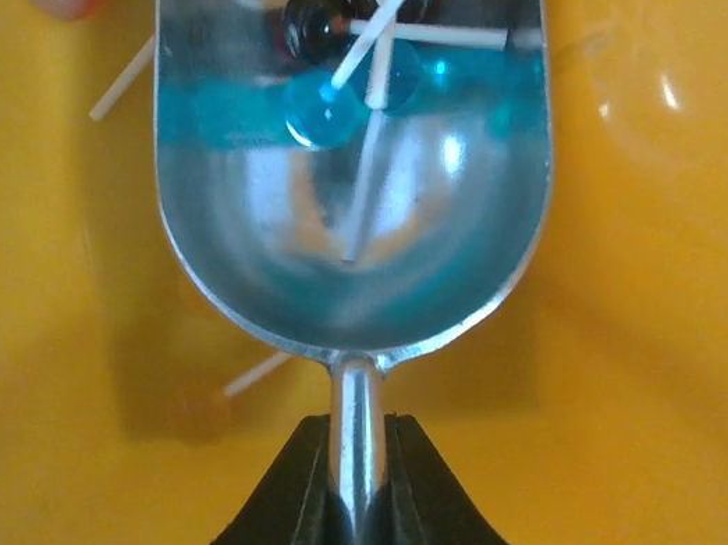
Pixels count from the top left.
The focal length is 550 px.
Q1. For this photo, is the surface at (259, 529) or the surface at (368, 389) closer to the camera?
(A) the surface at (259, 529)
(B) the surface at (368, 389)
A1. A

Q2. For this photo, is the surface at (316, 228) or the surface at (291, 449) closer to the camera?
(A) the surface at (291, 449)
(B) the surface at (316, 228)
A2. A

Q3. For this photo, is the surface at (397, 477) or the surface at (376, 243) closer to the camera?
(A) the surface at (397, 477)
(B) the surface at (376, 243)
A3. A

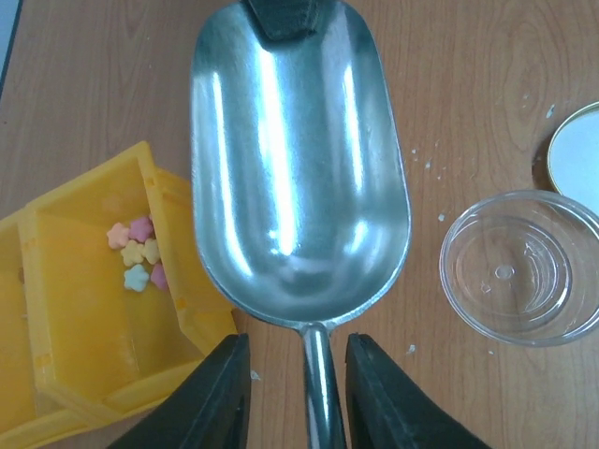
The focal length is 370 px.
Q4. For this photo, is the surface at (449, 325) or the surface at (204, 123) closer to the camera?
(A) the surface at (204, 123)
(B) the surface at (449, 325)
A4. A

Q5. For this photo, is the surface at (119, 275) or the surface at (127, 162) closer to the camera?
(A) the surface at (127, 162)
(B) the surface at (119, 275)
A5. A

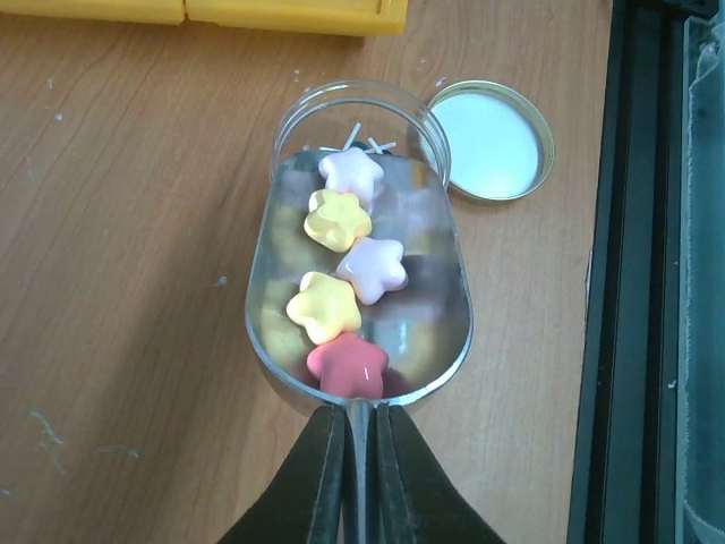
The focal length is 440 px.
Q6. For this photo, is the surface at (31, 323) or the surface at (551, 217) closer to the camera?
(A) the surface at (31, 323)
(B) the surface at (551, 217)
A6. A

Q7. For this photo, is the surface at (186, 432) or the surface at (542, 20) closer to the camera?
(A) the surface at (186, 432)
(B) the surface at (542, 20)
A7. A

